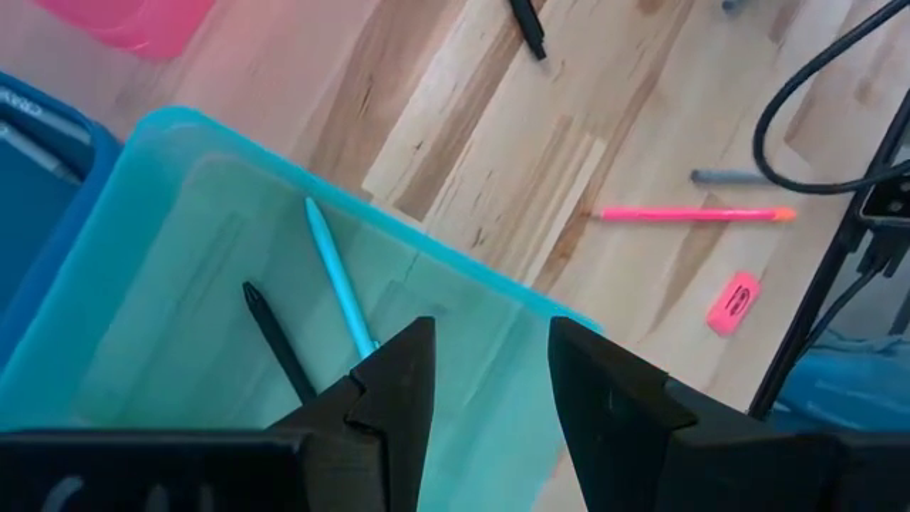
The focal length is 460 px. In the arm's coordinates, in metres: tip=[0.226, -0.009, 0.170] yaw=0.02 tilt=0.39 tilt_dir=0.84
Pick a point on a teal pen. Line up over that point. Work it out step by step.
Teal pen: pixel (339, 279)
Going straight down, the gripper lands at: (393, 271)
Error right in the picture ≈ -0.034 m
Error up in the picture ≈ -0.003 m
Picture right, in the arm's axes = (cos(yaw), sin(yaw)) = (cos(0.02), sin(0.02)) = (1.000, 0.020)
Picture up, in the arm's axes = (-sin(yaw), cos(yaw)) = (-0.020, 1.000)
Move = error right * picture right + error up * picture up = -0.034 * (1.000, 0.020) + (-0.003) * (-0.020, 1.000) = (-0.034, -0.004) m
Target = tip + move = (0.226, -0.009) + (-0.034, -0.004) = (0.192, -0.013) m
Distance to move = sqrt((-0.034)^2 + (-0.004)^2) = 0.034 m
Lined up to begin with (within 0.02 m)? 0.034 >= 0.02, so no
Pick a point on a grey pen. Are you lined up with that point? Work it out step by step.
Grey pen: pixel (20, 142)
Going straight down, the gripper lands at: (393, 271)
Error right in the picture ≈ -0.188 m
Error up in the picture ≈ 0.071 m
Picture right, in the arm's axes = (cos(yaw), sin(yaw)) = (cos(0.02), sin(0.02)) = (1.000, 0.020)
Picture up, in the arm's axes = (-sin(yaw), cos(yaw)) = (-0.020, 1.000)
Move = error right * picture right + error up * picture up = -0.188 * (1.000, 0.020) + 0.071 * (-0.020, 1.000) = (-0.189, 0.067) m
Target = tip + move = (0.226, -0.009) + (-0.189, 0.067) = (0.037, 0.058) m
Distance to move = sqrt((-0.189)^2 + 0.067^2) = 0.201 m
Lined up (within 0.02 m)? 0.201 >= 0.02, so no
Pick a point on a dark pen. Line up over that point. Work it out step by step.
Dark pen: pixel (276, 339)
Going straight down, the gripper lands at: (393, 271)
Error right in the picture ≈ -0.070 m
Error up in the picture ≈ -0.038 m
Picture right, in the arm's axes = (cos(yaw), sin(yaw)) = (cos(0.02), sin(0.02)) = (1.000, 0.020)
Picture up, in the arm's axes = (-sin(yaw), cos(yaw)) = (-0.020, 1.000)
Move = error right * picture right + error up * picture up = -0.070 * (1.000, 0.020) + (-0.038) * (-0.020, 1.000) = (-0.069, -0.039) m
Target = tip + move = (0.226, -0.009) + (-0.069, -0.039) = (0.157, -0.048) m
Distance to move = sqrt((-0.069)^2 + (-0.039)^2) = 0.079 m
Lined up to begin with (within 0.02 m)? 0.079 >= 0.02, so no
